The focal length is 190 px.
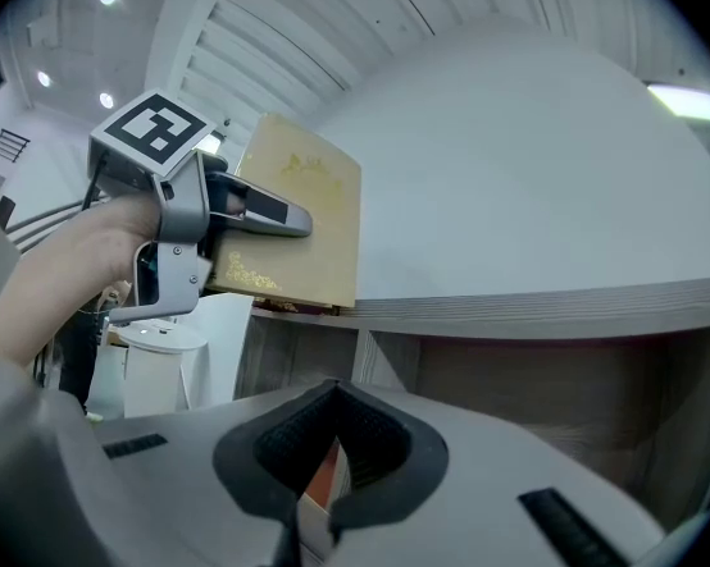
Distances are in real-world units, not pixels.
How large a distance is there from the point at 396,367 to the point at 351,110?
3.574 ft

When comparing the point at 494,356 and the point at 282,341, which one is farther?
the point at 282,341

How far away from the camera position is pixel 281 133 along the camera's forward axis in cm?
18.4

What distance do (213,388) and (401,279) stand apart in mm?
1124

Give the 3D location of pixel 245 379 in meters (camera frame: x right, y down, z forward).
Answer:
(-0.227, 0.203, 0.346)

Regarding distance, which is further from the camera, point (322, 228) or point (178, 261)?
point (322, 228)

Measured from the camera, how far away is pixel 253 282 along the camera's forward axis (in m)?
0.155

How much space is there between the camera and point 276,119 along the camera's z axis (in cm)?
17.9

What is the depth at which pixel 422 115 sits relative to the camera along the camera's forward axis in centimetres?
43.0

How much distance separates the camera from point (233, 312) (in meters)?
0.879

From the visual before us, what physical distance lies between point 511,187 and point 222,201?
1.250 feet

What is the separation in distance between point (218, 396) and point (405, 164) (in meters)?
1.207

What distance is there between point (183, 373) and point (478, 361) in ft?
7.254

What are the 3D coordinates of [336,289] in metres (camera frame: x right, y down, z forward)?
(-0.021, 0.007, 0.217)

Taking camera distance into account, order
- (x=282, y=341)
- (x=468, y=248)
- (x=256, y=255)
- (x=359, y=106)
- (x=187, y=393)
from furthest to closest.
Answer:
1. (x=187, y=393)
2. (x=359, y=106)
3. (x=282, y=341)
4. (x=468, y=248)
5. (x=256, y=255)

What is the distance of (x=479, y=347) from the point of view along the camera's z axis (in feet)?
0.719

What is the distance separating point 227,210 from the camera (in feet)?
0.399

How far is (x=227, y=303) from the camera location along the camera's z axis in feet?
3.251

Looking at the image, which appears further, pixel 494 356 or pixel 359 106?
pixel 359 106

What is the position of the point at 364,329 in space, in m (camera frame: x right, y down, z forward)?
(0.009, 0.044, 0.180)

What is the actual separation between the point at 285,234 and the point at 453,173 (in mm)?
339

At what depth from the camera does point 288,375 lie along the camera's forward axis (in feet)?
1.391

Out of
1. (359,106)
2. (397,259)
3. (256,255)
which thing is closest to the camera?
(256,255)
